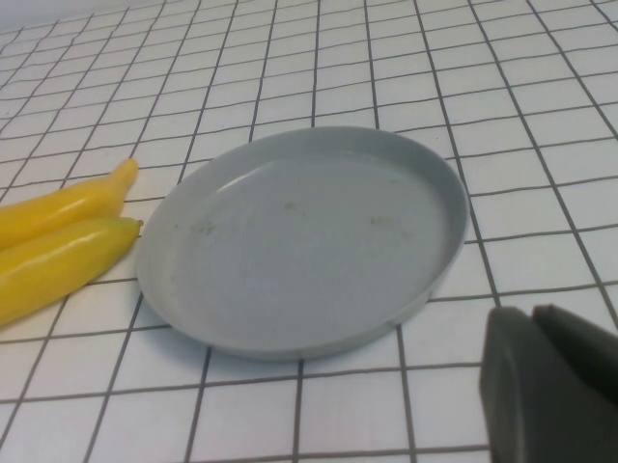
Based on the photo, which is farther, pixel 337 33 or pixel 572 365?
pixel 337 33

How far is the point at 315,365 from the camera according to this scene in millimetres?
291

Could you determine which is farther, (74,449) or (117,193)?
(117,193)

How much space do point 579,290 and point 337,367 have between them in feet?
0.416

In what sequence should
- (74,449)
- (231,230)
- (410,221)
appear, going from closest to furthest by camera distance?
(74,449), (410,221), (231,230)

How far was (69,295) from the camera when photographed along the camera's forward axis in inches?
14.30

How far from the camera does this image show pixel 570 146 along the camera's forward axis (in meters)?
0.379

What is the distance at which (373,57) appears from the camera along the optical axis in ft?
1.707

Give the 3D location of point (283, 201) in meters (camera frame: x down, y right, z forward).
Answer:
(-0.029, -0.015, 0.389)

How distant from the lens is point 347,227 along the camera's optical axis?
14.09 inches

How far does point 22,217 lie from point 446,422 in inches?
11.15

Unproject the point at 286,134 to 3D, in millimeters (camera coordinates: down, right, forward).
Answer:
(-79, -14, 420)

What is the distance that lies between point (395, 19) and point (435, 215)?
0.981 ft

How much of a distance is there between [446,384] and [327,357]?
0.059 meters

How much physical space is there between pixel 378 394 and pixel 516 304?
8.5 centimetres

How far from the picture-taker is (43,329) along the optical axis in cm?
34.6

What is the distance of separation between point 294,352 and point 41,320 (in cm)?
16.7

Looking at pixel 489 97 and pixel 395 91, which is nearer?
pixel 489 97

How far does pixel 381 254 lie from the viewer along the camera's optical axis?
33.5 cm

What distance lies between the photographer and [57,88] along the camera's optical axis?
59.9 cm

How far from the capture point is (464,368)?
27.4 cm

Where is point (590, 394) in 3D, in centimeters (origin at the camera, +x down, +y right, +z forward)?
(2.2, 4.1, 8.5)

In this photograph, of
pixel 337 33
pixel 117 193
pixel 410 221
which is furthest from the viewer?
pixel 337 33
